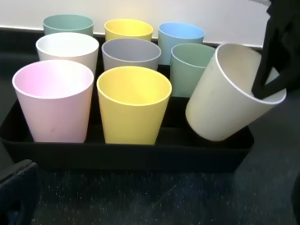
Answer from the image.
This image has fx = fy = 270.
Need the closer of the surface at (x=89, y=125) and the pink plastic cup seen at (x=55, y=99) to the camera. It looks like the pink plastic cup seen at (x=55, y=99) is nearer.
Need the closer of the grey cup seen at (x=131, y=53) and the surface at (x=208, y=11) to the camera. It looks like the grey cup seen at (x=131, y=53) is nearer.
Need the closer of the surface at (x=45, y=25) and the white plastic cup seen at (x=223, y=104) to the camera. It looks like the white plastic cup seen at (x=223, y=104) is nearer.
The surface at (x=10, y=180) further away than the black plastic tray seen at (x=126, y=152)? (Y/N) N
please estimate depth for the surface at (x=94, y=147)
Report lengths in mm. I'd estimate 257 millimeters.
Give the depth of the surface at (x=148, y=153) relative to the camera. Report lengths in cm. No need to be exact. I'd estimate 27 centimeters.
